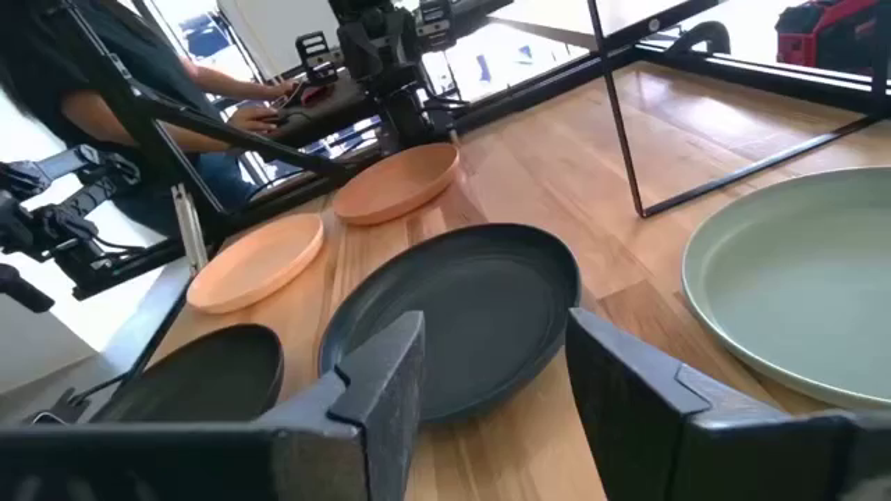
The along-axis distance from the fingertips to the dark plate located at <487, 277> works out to 10 inches.
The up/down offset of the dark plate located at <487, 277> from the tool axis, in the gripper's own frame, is 4 inches down.
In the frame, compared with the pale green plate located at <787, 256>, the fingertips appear lower.
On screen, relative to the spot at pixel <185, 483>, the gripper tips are higher.
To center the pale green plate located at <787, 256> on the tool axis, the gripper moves 8 inches to the right and 2 inches down.
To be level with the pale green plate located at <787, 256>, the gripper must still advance 7 inches.
